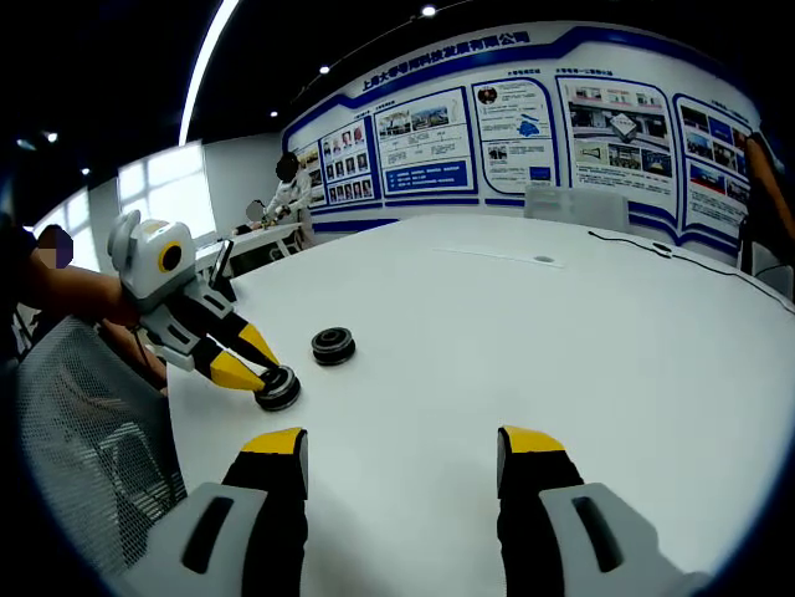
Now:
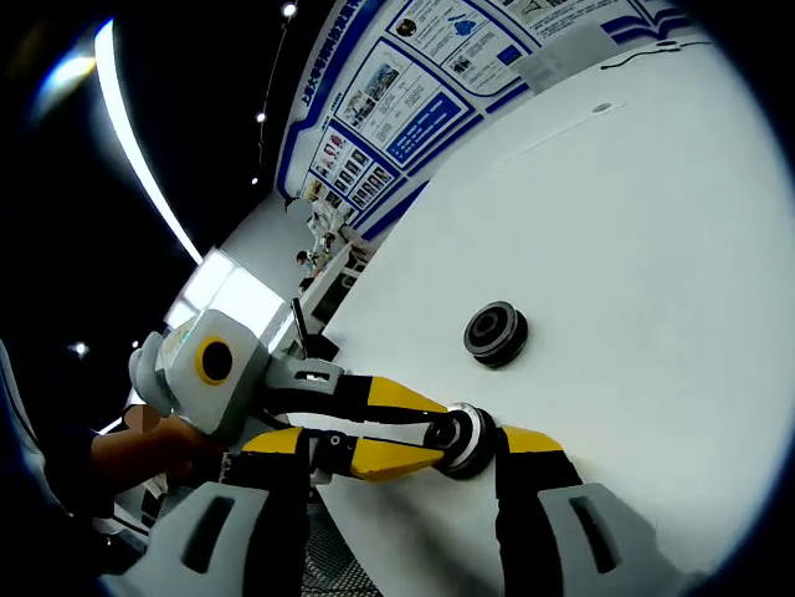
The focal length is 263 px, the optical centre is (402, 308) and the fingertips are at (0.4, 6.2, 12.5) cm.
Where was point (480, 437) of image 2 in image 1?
[287, 387]
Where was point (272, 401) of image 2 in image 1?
[181, 303]
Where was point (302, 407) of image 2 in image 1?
[196, 316]
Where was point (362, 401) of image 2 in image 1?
[235, 332]
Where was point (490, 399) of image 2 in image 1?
[304, 378]
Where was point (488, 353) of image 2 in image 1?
[320, 351]
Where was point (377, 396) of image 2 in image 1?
[245, 334]
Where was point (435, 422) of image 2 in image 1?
[269, 369]
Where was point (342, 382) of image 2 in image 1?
[229, 315]
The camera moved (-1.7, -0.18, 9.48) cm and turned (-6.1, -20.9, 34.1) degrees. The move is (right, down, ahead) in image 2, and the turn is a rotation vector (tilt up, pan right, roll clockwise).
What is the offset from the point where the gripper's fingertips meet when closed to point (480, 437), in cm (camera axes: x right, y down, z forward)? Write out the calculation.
Match in image 1: (287, 387)
Lens distortion: noticeable, but triangulation still works here
With the camera's turn undone = (287, 387) rotated by (6.1, 20.9, -34.1) degrees = (436, 375)
Disparity in y = 375 - 437 = -62 px
Pixels from centre = 375 - 308 = 67 px
Depth = (focal length * move down - pixels from centre * move ahead) / disparity = (263 * (-0.18) - 67 * 9.48) / (-62) = (-47.34 - 635.16) / (-62) = -682.5 / (-62) = 11.0 cm
Right of the camera ≈ 3.7 cm
Down from the camera ≈ 6.1 cm
Offset = (right, down, depth) - fingertips = (3.7, 6.1, 11.0) - (0.4, 6.2, 12.5) = (3.3, -0.1, -1.5) cm
Is that point where the fingertips would close? maybe
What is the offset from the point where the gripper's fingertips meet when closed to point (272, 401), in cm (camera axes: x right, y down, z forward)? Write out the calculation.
Match in image 1: (181, 303)
Lens distortion: too large to triangulate
Depth by eye ≈ 15.5 cm
Right of the camera ≈ -8.8 cm
Down from the camera ≈ 6.3 cm
Offset = (right, down, depth) - fingertips = (-8.8, 6.3, 15.5) - (0.4, 6.2, 12.5) = (-9.2, 0.1, 3.0) cm
Is that point where the fingertips would close? no
